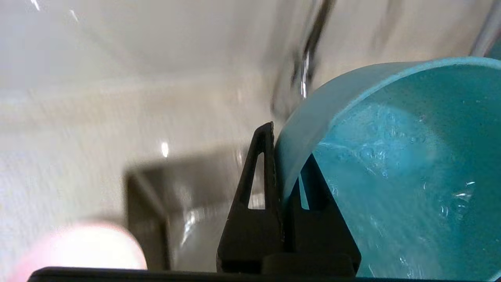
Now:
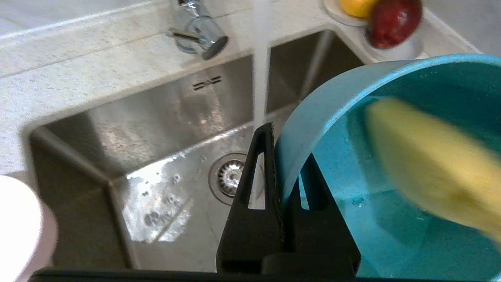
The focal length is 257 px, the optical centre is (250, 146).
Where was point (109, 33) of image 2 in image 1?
[214, 91]
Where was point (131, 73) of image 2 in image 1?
[227, 133]
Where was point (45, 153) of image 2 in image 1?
[136, 196]
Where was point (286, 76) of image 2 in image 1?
hidden
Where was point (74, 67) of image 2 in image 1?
[177, 118]
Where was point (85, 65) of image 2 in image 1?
[188, 117]
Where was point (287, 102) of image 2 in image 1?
hidden
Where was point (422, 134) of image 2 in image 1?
out of view
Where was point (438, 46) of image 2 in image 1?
out of view
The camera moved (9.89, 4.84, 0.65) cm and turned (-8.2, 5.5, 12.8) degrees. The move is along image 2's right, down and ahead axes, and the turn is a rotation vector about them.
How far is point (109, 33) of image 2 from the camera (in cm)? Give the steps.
Match in image 1: (214, 91)
Lens distortion: small
Without the rotation = (214, 91) rotated by (8.2, -5.5, -12.8) degrees = (170, 63)
Shift in x = 170 - 109 = 61 px
Pixels from centre = 170 - 250 = -80 px
Depth = (focal length · move right - pixels from centre · move ahead) / shift = (257 · 9.89 - (-80) · 0.65) / 61 = (2541.73 - (-52)) / 61 = 2593.73 / 61 = 42.5 cm
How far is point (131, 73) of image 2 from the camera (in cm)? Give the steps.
Match in image 1: (227, 133)
Lens distortion: small
Without the rotation = (227, 133) rotated by (8.2, -5.5, -12.8) degrees = (195, 104)
Shift in x = 195 - 131 = 64 px
Pixels from centre = 195 - 250 = -55 px
Depth = (focal length · move right - pixels from centre · move ahead) / shift = (257 · 9.89 - (-55) · 0.65) / 64 = (2541.73 - (-35.75)) / 64 = 2577.48 / 64 = 40.3 cm
